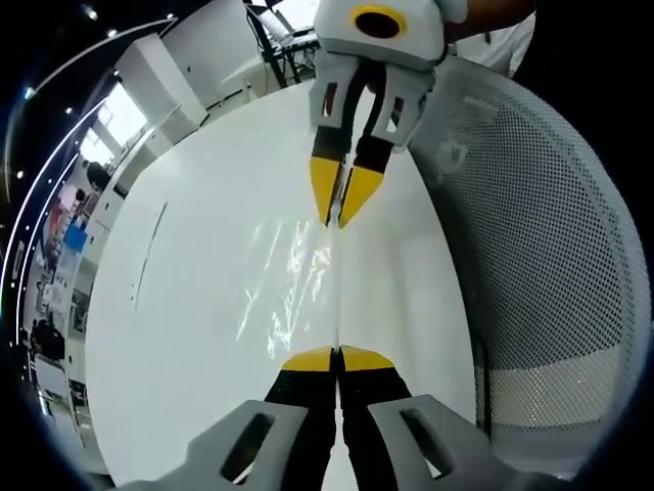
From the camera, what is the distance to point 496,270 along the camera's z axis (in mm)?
178

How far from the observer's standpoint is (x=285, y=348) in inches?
8.37

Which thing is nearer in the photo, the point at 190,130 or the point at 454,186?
the point at 454,186

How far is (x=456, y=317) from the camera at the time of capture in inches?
7.13

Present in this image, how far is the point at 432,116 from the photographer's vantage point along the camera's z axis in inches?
9.30

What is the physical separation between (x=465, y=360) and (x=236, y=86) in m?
5.020

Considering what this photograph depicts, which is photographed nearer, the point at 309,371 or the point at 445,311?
the point at 309,371

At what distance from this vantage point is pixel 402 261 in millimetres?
225

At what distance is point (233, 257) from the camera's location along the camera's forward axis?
29.2 cm

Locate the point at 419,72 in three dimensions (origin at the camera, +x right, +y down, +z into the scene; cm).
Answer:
(6.1, -12.2, 10.6)

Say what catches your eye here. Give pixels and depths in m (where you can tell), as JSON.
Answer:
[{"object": "clear plastic zip bag", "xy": [291, 282]}, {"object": "white mesh chair", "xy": [542, 257]}, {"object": "white table", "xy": [195, 339], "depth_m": 0.245}]

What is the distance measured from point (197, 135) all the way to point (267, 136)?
0.493 m

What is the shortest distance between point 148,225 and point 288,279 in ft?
1.712

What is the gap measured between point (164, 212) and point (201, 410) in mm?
487

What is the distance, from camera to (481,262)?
7.80 inches

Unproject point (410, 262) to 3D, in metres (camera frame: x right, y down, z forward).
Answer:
(0.083, 0.017, 0.222)

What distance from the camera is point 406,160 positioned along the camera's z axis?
0.290 meters
